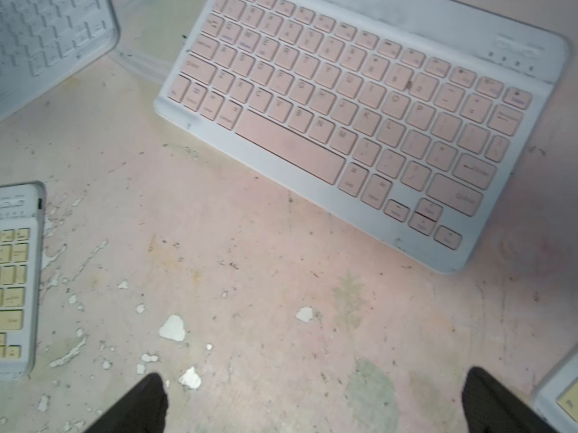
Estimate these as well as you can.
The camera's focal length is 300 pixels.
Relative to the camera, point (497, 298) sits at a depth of 17.7 cm.
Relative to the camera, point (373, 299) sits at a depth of 19.6 cm.
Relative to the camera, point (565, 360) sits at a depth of 16.4 cm.
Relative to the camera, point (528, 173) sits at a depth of 17.7 cm.
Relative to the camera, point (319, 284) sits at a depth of 20.6 cm.
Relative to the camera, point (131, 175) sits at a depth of 25.8 cm.
